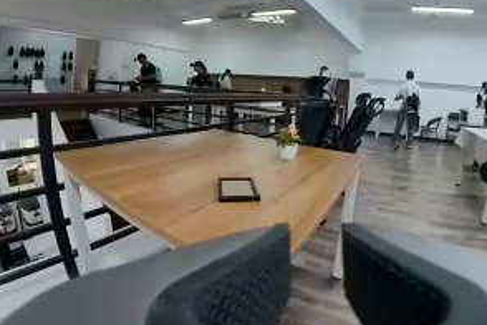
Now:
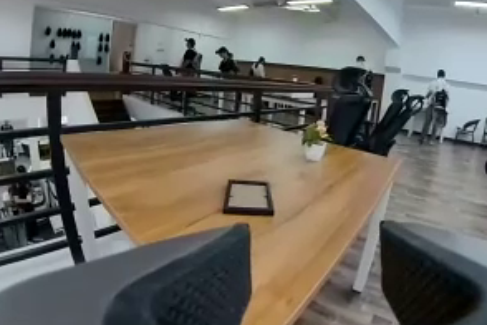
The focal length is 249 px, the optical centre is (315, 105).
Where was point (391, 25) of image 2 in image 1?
[353, 32]
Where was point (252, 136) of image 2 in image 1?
[229, 143]
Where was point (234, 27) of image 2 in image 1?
[199, 40]
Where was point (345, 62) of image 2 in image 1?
[310, 71]
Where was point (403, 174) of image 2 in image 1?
[370, 172]
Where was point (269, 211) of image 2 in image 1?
[256, 198]
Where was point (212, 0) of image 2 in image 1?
[177, 14]
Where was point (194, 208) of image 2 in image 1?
[194, 201]
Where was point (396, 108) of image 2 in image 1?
[361, 111]
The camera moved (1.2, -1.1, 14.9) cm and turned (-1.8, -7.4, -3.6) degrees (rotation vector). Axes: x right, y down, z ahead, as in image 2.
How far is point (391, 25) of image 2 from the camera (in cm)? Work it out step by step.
In image 1: (353, 32)
Lens distortion: small
Without the rotation = (353, 32) rotated by (1.8, 7.4, 3.6) degrees = (392, 25)
Disparity in x = 392 - 391 = 1 px, too small to triangulate
Estimated depth ≈ 466.4 cm
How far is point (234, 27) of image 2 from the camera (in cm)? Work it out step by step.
In image 1: (199, 40)
Lens distortion: too large to triangulate
Estimated depth ≈ 615.6 cm
